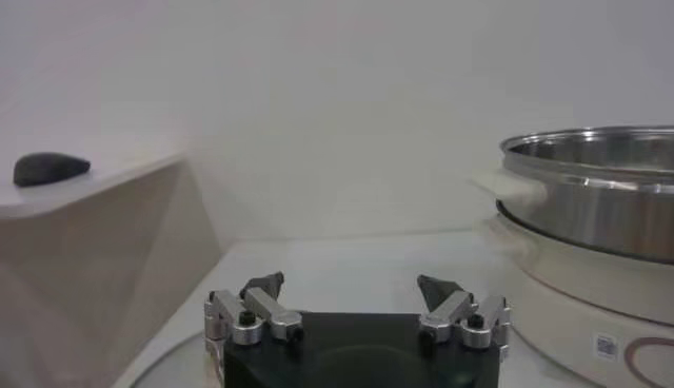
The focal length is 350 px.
What is the direct line distance between the surface at (363, 233) and the surface at (400, 238)? In meters, please. Number only.
0.079

What is the direct line distance between the surface at (643, 47) and the surface at (543, 157)? In meters, please. Number only.
0.355

What is the direct line distance between the surface at (474, 99) and the surface at (520, 356)? In meters, please. Number only.
0.442

Looking at this photo, what's the depth of the surface at (625, 18)? In meters, please. Number only.
0.592

Depth check: is the surface at (520, 356) in front of the surface at (543, 157) from the camera's point of view? Write 1 for yes and 0 for no.
1

